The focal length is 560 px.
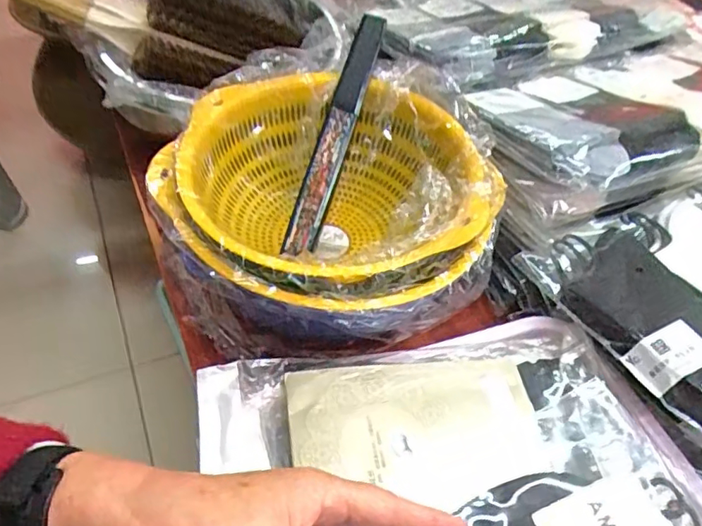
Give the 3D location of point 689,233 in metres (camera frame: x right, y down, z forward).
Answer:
(0.296, -0.026, 0.497)

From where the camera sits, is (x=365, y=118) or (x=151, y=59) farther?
(x=151, y=59)

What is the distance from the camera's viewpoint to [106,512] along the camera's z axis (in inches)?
9.97

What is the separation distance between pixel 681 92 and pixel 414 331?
430 millimetres

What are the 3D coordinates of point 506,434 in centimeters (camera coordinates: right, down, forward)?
(10.6, 11.7, 38.2)

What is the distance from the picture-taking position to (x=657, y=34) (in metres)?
0.715

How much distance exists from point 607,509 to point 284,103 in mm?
433

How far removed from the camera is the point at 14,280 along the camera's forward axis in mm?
1114

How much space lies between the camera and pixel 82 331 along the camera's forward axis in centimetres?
106.1

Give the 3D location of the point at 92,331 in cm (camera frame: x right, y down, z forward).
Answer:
(-50.1, 13.3, 106.4)

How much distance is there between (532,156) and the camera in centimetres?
50.7

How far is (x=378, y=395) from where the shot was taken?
389mm

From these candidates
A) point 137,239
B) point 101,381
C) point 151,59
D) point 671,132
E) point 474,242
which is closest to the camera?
point 474,242

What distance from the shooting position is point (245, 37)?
0.670 metres

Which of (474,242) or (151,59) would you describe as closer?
(474,242)

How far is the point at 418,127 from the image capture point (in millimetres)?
533

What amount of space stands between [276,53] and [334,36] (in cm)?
12.3

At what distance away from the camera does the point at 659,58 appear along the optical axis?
0.703 meters

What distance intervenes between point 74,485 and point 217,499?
7.2cm

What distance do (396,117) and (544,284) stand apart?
8.40 inches

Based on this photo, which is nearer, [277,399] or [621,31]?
[277,399]

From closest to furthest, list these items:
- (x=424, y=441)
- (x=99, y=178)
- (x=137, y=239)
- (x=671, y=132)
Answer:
(x=424, y=441), (x=671, y=132), (x=137, y=239), (x=99, y=178)

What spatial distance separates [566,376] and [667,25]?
1.753 feet
